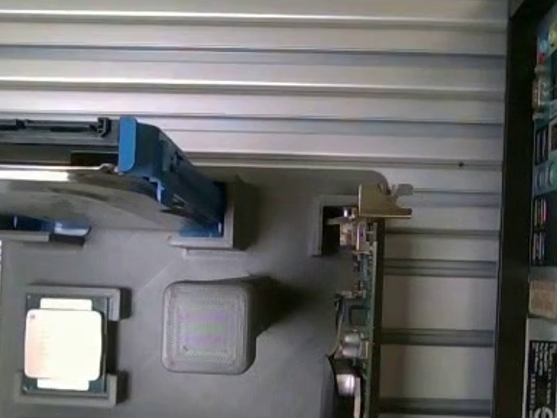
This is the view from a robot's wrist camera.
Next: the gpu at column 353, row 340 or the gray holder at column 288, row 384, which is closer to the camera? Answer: The gpu.
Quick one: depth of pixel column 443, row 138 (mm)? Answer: 325 millimetres.
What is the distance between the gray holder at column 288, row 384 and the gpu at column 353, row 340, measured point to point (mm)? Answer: 83 millimetres.
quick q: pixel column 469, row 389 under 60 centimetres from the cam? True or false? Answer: True.
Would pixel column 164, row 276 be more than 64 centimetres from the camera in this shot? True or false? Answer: False.
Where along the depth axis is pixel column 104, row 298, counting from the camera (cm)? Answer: 31.4 centimetres.
